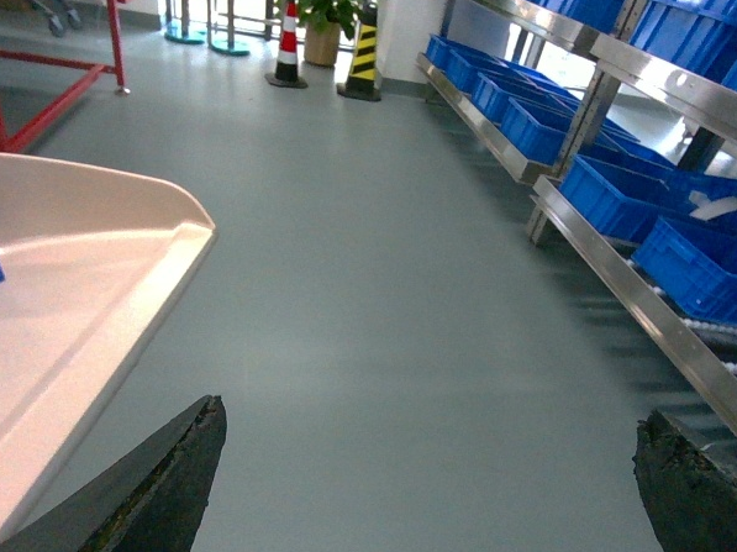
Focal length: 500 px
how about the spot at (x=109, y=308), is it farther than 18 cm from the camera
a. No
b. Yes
b
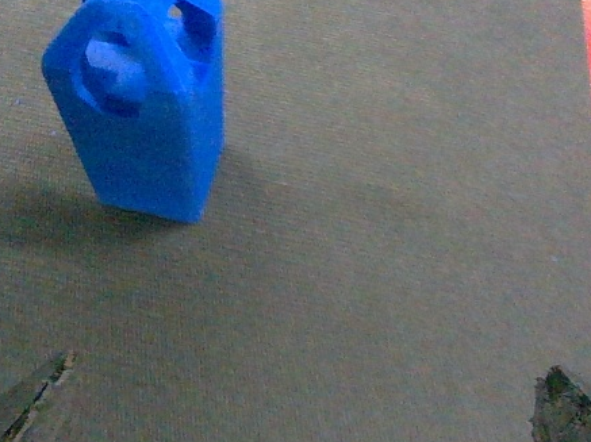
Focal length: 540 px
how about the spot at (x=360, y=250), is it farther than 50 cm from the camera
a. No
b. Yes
a
